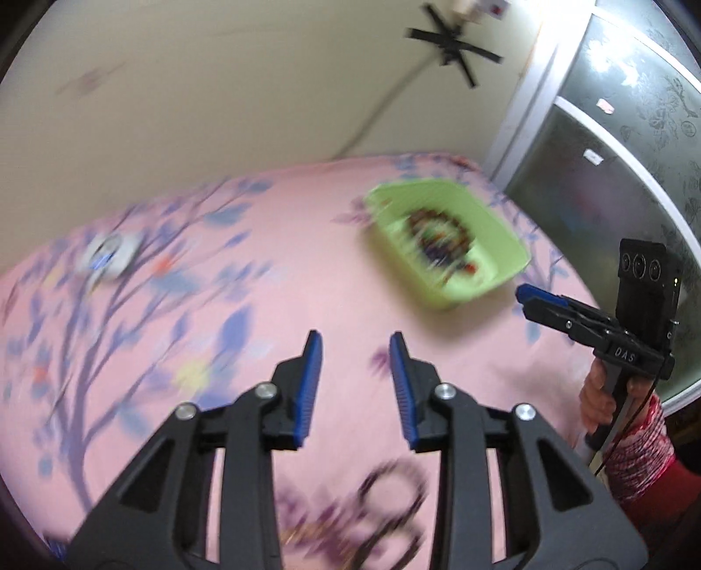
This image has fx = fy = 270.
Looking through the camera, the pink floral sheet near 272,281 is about 27.3 centimeters away.
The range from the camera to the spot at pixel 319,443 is 18.7 centimeters.
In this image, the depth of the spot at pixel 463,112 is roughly 43.5 centimeters.
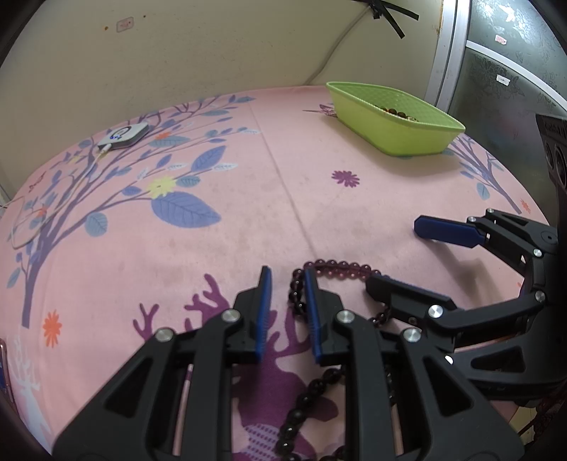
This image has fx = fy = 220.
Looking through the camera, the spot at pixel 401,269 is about 13.4 centimeters away.
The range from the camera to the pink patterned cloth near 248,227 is 15.5 centimeters.
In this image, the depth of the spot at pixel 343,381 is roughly 9.0 centimeters.
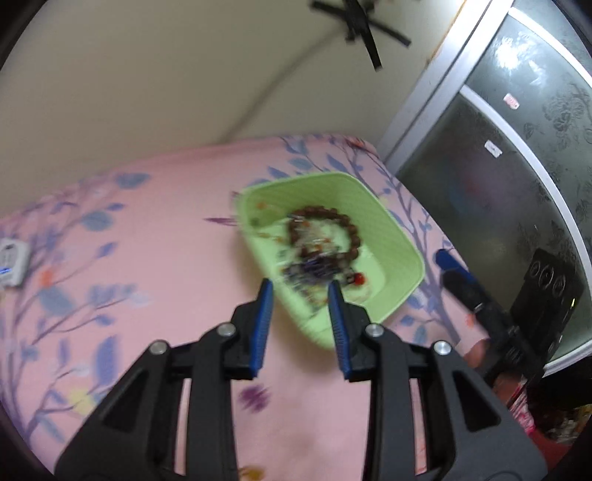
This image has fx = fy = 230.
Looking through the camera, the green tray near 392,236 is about 27.1 centimeters away.
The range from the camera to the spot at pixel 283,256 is 24.5 centimeters.
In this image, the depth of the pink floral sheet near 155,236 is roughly 21.7 centimeters.
